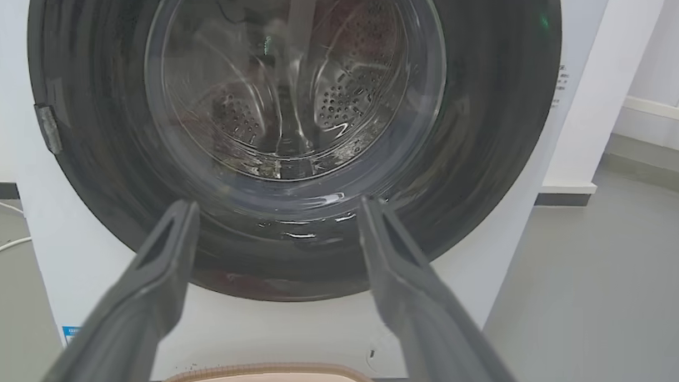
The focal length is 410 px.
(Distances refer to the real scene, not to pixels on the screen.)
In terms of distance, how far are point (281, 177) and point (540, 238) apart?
88.9cm

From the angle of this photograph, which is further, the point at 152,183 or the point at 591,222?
the point at 591,222

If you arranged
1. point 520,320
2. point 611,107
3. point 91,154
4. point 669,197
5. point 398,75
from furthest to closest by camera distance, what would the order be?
point 669,197, point 611,107, point 520,320, point 398,75, point 91,154

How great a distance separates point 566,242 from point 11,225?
1.424 meters

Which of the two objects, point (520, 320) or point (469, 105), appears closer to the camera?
point (469, 105)

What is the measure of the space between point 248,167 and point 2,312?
626mm

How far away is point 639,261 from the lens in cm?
109.5

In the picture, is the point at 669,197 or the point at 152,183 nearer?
the point at 152,183

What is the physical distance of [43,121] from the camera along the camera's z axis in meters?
0.345

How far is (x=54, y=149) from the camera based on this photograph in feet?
1.176

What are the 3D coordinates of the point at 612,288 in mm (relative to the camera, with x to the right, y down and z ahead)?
(611, 219, 988)

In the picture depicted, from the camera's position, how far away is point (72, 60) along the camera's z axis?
337 millimetres

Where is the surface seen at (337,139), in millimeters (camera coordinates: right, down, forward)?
(-4, -61, 489)

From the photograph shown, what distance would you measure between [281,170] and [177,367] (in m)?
0.338

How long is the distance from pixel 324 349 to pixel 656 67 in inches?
68.24

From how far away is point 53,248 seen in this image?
0.451m

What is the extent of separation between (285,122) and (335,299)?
0.813ft

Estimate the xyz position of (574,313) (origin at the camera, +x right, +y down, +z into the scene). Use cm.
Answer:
(48.3, 25.3, 90.4)

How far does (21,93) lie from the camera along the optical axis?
357 millimetres

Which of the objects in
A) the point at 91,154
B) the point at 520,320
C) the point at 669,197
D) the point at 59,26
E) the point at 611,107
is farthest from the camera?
the point at 669,197

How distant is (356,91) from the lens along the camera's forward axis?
18.17 inches

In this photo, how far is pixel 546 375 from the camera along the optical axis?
753mm

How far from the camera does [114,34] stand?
0.347 m
